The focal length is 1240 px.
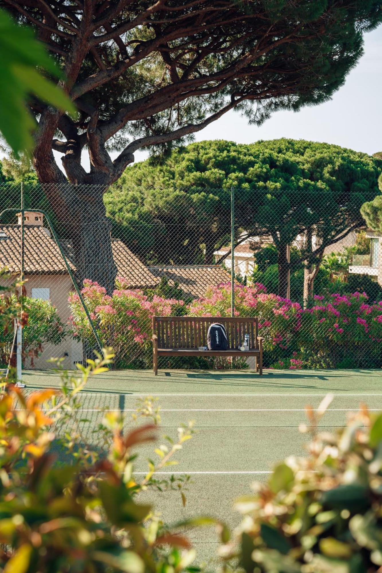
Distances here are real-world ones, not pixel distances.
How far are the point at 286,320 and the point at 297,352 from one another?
2.08 ft

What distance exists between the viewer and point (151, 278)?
41125 millimetres

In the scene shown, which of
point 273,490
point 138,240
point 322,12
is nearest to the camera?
point 273,490

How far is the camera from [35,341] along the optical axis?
20.0 meters

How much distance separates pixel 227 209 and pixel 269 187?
52.6 feet

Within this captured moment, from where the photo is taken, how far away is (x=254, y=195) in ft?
148

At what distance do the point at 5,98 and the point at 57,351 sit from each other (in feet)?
71.5

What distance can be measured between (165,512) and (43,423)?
5.92m

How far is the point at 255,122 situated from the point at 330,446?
28992mm

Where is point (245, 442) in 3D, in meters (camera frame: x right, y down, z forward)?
(0.50, 1.45, 11.55)

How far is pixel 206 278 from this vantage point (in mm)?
35750

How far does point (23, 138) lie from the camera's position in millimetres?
1530

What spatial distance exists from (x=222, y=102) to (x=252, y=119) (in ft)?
2.80

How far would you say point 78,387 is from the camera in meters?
3.57

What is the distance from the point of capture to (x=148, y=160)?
113ft

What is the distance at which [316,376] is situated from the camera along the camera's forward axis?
18.9m

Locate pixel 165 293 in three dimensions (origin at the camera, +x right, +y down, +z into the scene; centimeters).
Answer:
(-50, 14, 2439)

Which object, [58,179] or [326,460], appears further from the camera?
[58,179]

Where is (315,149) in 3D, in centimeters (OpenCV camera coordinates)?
(629, -694, 6294)

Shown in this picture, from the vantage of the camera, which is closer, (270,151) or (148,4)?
(148,4)

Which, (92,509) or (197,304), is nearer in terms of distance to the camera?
(92,509)

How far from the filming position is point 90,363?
402cm

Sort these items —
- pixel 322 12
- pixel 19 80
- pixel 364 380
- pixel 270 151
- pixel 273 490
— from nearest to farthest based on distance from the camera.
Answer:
pixel 19 80, pixel 273 490, pixel 364 380, pixel 322 12, pixel 270 151
